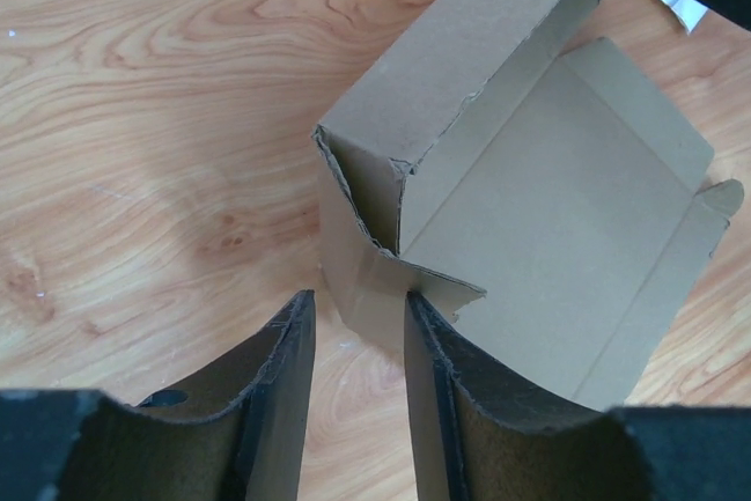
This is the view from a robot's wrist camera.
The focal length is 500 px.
<question>In the left-right direction, how far is the box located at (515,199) from the fingers? A rough figure will do. Spell it out.</question>
<answer>eighty-nine millimetres to the right</answer>
<question>In the direction the gripper is pointing, how far off is the box? A rough figure will do. Spell it out.</question>
<answer>one hundred twenty-one millimetres</answer>
